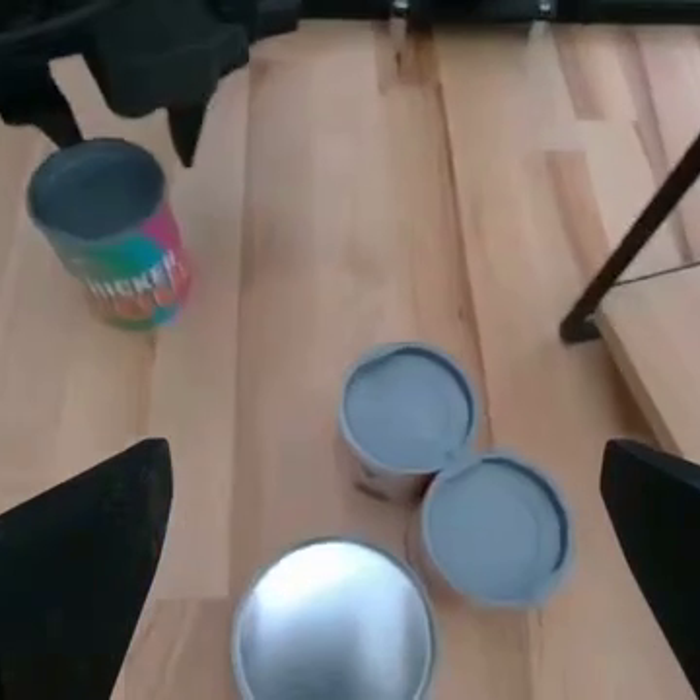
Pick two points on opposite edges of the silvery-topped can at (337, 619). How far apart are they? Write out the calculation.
Real span ≈ 6.5 cm
Endpoints: (236, 619), (432, 619)
Span in the image = 432 − 236 = 196 px
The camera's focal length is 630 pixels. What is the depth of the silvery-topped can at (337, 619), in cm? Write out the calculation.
Depth = focal length × real span / span in the image = 630 × 6.5 / 196 = 20.9 cm
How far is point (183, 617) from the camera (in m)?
0.295
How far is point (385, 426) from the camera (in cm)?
28.7
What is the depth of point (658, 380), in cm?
30.9
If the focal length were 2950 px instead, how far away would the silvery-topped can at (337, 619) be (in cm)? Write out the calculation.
Depth = focal length × real span / span in the image = 2950 × 6.5 / 196 = 97.8 cm
